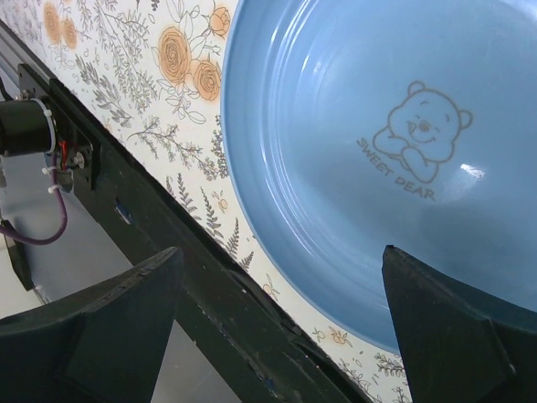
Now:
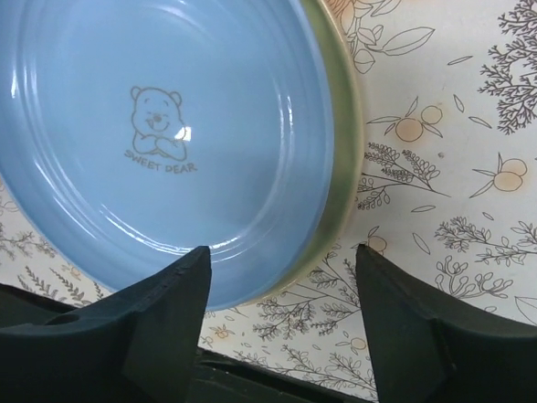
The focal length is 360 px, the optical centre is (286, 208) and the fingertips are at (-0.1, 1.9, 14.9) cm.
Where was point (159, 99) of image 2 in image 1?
[441, 109]
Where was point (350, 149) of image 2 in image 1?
out of view
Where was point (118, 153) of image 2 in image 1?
[350, 139]
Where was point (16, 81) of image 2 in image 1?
[280, 26]
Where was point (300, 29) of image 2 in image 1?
out of view
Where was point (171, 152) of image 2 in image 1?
[415, 167]
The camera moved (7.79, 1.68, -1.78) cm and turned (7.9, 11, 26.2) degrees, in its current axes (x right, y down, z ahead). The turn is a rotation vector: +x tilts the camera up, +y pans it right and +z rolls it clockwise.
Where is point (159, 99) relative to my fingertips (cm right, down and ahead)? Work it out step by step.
Same point in image 1: (441, 109)
Lens distortion: small
Without the rotation = (441, 109) rotated by (-7.9, -11, -26.2) degrees = (320, 125)
Parallax in x = 320 − 159 = 161 px
Pixels from centre = 320 − 286 = 34 px
Depth = (focal length × move right − pixels from centre × move ahead) / parallax = (360 × 7.79 − 34 × (-1.78)) / 161 = (2804.4 − (-60.52)) / 161 = 2864.92 / 161 = 17.8 cm
Right of the camera = (x − centre x) × depth / focal length = (159 − 286) × 17.8 / 360 = -6.3 cm
Down from the camera = (y − centre y) × depth / focal length = (99 − 208) × 17.8 / 360 = -5.4 cm
From the fingertips = (right, down, depth) − fingertips = (-6.3, -5.4, 17.8) − (-0.1, 1.9, 14.9) = (-6.2, -7.3, 2.9) cm
Between the fingers? no
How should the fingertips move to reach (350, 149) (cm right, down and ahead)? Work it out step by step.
Same point in image 1: out of view, so can't triangulate
Estimated depth ≈ 15.7 cm
Right of the camera = (x − centre x) × depth / focal length = (350 − 286) × 15.7 / 360 = 2.8 cm
Down from the camera = (y − centre y) × depth / focal length = (149 − 208) × 15.7 / 360 = -2.6 cm
From the fingertips = (right, down, depth) − fingertips = (2.8, -2.6, 15.7) − (-0.1, 1.9, 14.9) = (2.9, -4.5, 0.8) cm
Between the fingers? no
